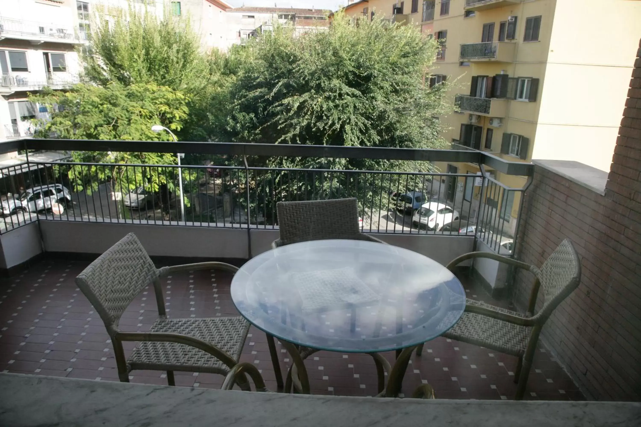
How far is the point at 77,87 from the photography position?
1284cm

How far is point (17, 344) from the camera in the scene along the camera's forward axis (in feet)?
8.76

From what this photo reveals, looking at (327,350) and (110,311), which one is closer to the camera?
(327,350)

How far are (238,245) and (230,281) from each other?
359 millimetres

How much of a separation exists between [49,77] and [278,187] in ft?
33.1

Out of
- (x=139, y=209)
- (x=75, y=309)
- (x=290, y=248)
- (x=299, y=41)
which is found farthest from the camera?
(x=299, y=41)

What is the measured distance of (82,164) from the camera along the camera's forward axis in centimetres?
366

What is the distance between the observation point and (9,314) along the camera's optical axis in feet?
9.90

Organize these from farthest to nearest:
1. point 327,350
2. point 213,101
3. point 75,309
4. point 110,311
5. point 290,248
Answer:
1. point 213,101
2. point 75,309
3. point 290,248
4. point 110,311
5. point 327,350

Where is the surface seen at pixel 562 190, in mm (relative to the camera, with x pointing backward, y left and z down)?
(-2729, -1613, -152)

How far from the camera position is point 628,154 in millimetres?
2148

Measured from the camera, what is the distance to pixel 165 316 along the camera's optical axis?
7.28ft

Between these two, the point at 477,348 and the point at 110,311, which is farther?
the point at 477,348

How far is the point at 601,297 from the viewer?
2.25 m

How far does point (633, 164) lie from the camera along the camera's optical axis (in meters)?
2.10

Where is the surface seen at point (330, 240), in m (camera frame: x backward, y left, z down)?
(-2.57, -0.06, 0.17)

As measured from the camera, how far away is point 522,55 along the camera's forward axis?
530 inches

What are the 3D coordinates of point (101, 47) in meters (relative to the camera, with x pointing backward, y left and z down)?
(-13.68, 7.34, -5.57)

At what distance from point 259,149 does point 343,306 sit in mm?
2105

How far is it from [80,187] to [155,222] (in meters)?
3.26

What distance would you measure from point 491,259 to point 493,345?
843 millimetres

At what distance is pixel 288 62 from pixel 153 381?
11264 millimetres

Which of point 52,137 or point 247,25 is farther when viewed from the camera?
point 247,25
